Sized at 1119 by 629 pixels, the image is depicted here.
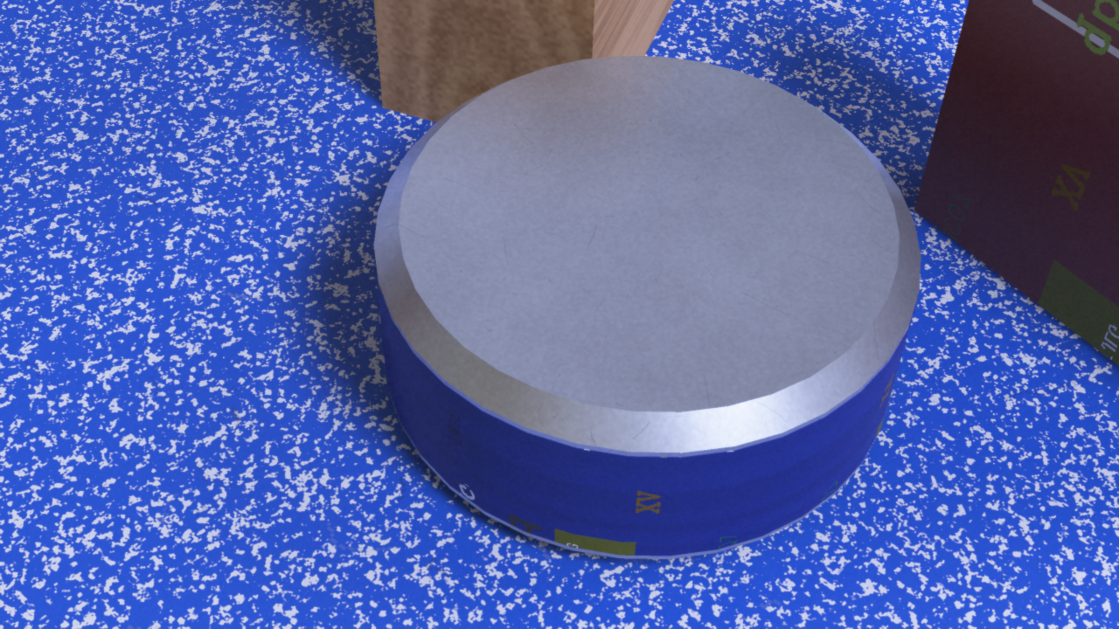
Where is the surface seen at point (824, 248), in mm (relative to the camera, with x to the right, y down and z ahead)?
(40, -10, 243)

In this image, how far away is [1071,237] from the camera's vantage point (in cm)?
26.8

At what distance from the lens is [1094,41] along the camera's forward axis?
245 mm

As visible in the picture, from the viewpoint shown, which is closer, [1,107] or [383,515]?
[383,515]

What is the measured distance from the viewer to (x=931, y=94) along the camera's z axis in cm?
32.1

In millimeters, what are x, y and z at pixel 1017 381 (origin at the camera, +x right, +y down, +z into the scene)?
(78, 11, 272)

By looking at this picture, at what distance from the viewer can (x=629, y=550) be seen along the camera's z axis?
0.789ft

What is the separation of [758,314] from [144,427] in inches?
4.04

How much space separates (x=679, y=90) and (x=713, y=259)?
39 mm

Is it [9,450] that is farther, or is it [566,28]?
[566,28]

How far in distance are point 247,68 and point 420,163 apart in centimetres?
8.3

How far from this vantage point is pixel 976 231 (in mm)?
287

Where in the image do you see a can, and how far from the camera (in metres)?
(643, 304), 0.235 metres

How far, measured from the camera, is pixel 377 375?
0.27 meters

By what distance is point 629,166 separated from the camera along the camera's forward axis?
0.25 m

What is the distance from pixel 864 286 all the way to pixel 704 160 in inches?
1.37

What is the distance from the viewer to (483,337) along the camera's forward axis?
0.23m

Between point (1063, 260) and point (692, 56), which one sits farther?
point (692, 56)
